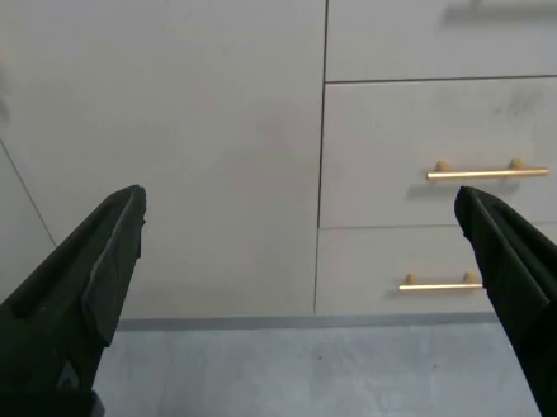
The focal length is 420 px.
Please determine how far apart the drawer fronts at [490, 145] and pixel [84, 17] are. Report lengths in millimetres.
433
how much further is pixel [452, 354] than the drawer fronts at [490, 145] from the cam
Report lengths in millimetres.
273
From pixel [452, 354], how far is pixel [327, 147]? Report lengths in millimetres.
494
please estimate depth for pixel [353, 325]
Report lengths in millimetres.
781
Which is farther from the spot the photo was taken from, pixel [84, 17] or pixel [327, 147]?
pixel [327, 147]
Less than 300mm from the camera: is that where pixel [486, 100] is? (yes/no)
no
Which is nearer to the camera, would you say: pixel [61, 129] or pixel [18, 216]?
pixel [61, 129]
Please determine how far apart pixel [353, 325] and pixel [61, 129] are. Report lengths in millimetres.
585
